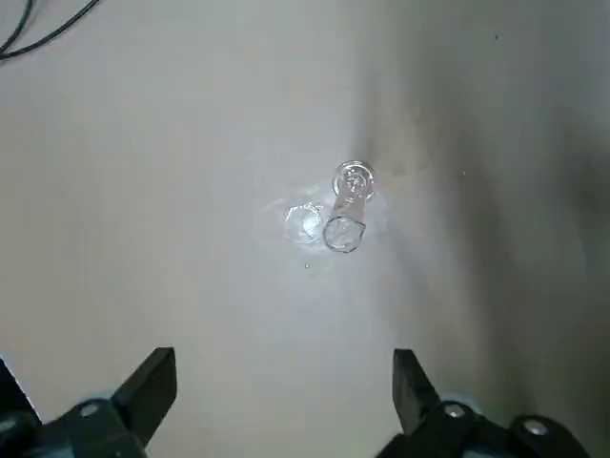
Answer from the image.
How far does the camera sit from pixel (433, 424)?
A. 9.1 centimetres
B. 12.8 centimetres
A

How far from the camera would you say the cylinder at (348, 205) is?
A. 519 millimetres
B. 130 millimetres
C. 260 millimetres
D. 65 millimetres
A

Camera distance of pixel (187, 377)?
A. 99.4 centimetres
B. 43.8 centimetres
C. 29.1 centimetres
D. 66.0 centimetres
D

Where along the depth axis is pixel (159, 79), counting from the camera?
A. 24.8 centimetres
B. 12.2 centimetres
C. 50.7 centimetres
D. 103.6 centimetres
C

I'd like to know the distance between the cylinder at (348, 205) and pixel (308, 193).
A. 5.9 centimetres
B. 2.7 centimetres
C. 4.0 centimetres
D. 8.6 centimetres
A

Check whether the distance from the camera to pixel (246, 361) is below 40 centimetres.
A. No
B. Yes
A

